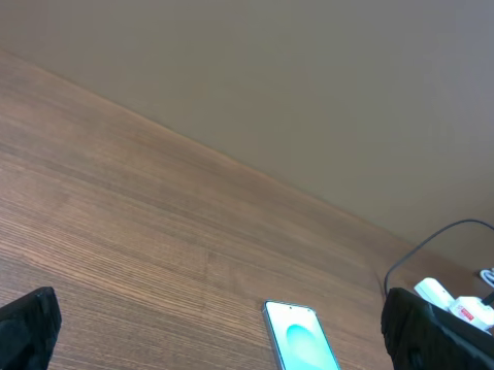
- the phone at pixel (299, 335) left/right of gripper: right
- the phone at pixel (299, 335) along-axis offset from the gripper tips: 6.6 inches
